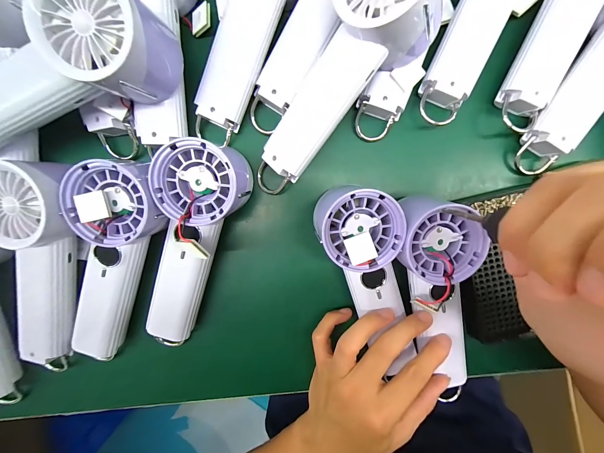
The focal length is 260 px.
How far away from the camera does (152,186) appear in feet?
0.625

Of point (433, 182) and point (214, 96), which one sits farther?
point (433, 182)

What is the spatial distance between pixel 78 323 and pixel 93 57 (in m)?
0.214

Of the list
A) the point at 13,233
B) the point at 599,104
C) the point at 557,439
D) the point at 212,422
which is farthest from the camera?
the point at 212,422

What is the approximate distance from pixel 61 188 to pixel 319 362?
246 millimetres

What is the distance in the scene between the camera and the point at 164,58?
204 millimetres

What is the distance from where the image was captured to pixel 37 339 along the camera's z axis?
22.6cm

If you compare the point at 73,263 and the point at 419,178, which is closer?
the point at 73,263

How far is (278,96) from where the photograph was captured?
0.219 meters

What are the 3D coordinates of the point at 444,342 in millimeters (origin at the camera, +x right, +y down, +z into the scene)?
(122, 99, 224)

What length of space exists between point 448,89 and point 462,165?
0.081 m

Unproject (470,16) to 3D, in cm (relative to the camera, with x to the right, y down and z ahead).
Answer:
(13.8, -17.3, 21.6)

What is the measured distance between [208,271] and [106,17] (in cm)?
18.5

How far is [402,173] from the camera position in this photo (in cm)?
27.4

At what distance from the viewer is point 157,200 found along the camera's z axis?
19.3 cm

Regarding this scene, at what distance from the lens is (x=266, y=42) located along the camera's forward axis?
0.218 m

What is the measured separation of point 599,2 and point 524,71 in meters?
0.071

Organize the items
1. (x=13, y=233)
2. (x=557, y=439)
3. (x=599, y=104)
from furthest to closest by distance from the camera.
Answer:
(x=557, y=439) → (x=599, y=104) → (x=13, y=233)

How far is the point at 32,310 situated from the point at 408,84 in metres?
0.370

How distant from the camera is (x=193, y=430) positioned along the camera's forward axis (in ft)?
3.363

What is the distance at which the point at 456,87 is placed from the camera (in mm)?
222

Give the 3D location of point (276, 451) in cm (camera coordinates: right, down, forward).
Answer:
(-2.6, 22.6, 26.4)
